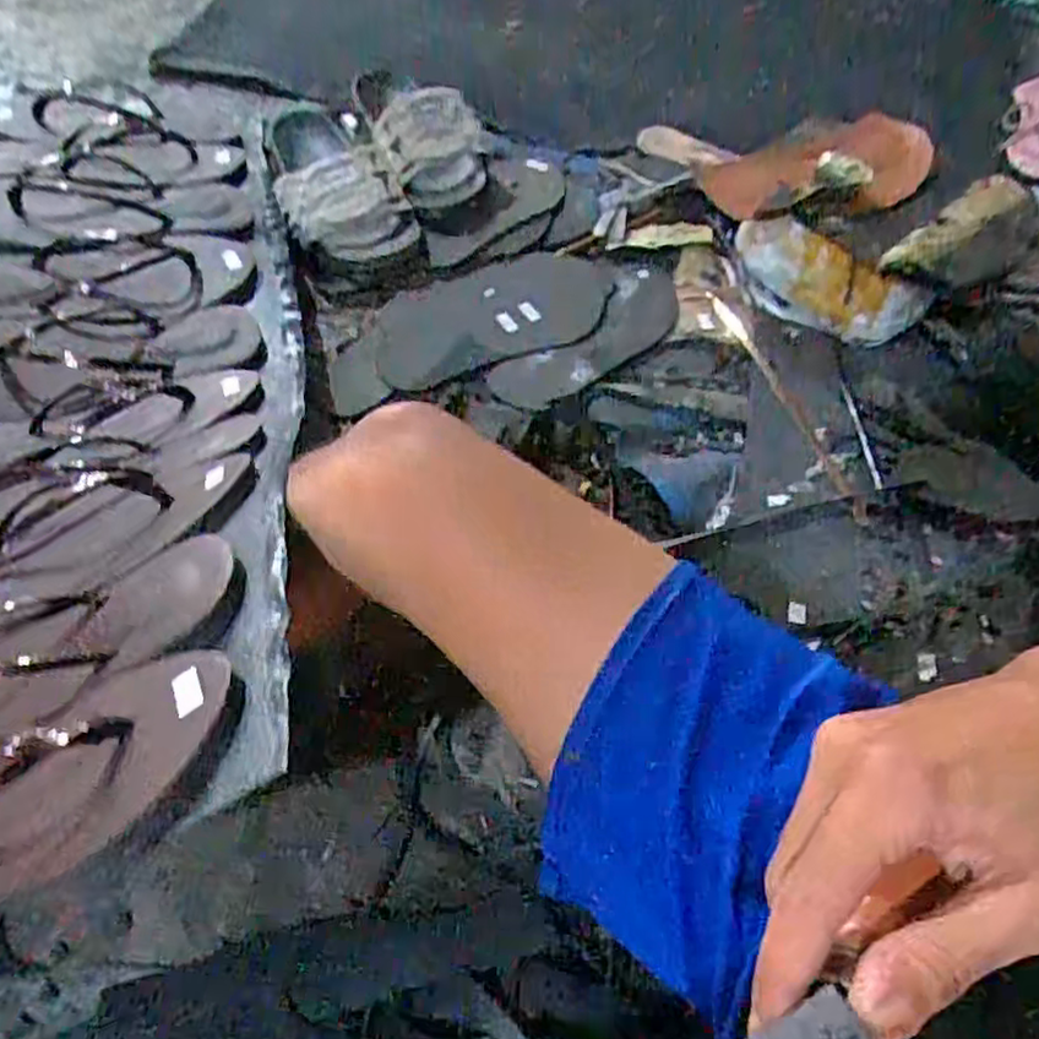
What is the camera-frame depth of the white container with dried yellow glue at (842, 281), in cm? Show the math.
Opposite edges: (737, 229), (915, 324)
Physical size across the view ≈ 19.8 cm
Size in pixels = √((915 - 737)² + (324 - 229)²) = 202 px
Focal length ≈ 830 px
Distance from the camera = focal length × physical size / size in pixels = 830 × 19.8 / 202 = 81.4 cm
